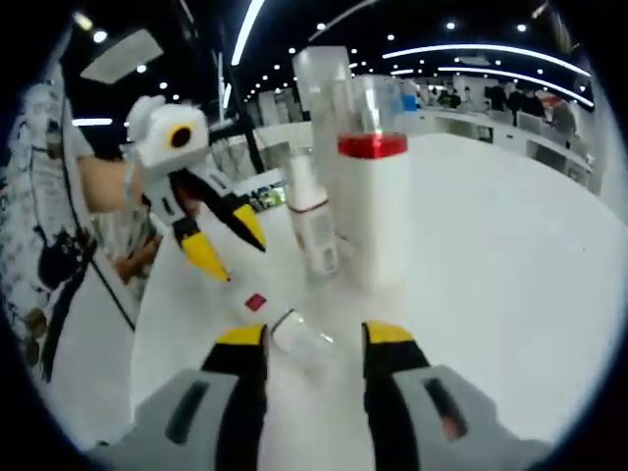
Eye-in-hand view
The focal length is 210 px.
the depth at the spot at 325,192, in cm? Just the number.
15.3

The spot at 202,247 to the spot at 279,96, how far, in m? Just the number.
5.236

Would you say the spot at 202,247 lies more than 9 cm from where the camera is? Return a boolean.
True

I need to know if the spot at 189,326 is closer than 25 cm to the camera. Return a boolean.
True

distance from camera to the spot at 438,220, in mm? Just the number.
256

